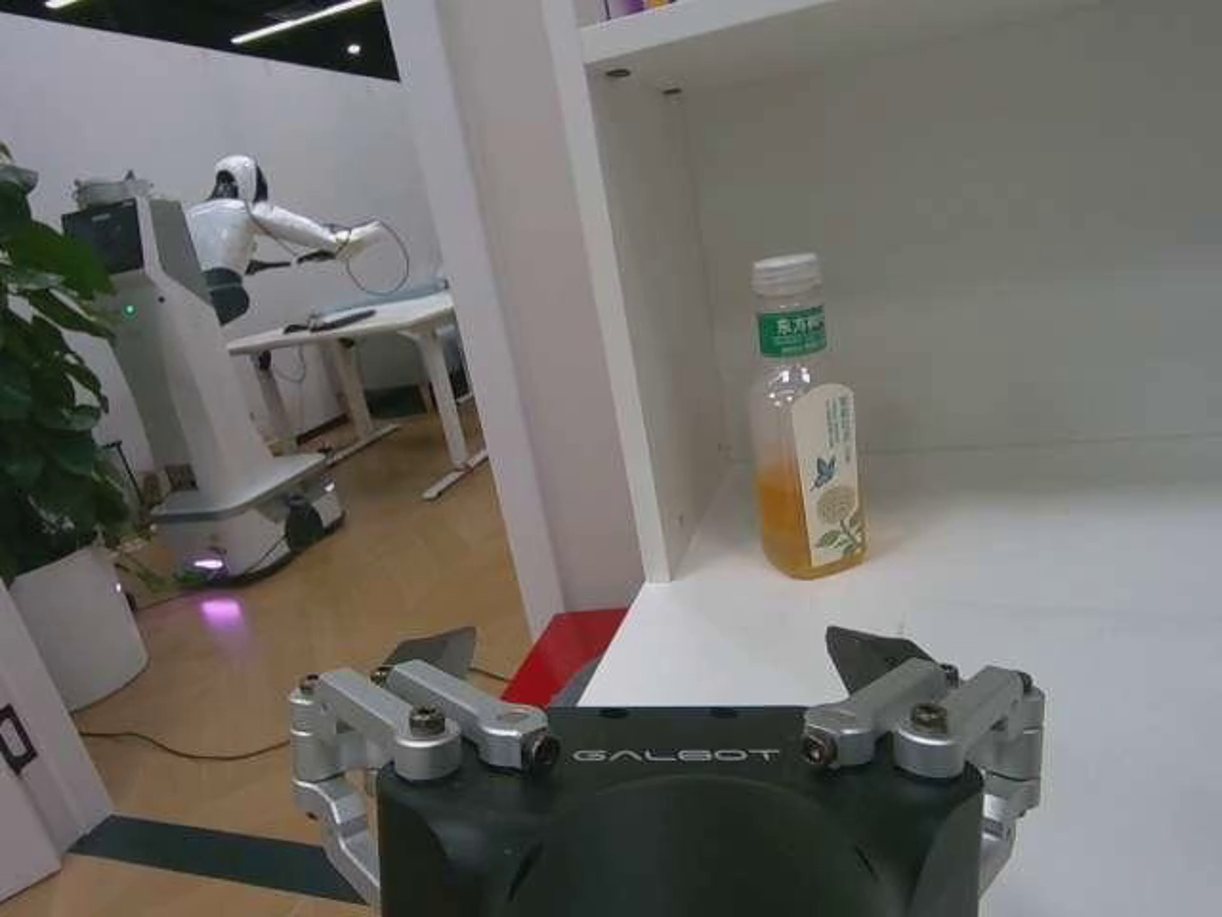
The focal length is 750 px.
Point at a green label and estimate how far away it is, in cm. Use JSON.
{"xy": [787, 333], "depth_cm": 45.3}
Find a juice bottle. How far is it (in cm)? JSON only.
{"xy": [804, 419], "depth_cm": 45.6}
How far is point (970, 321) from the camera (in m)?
0.62
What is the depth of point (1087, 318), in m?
0.59
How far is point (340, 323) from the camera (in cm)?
338.9
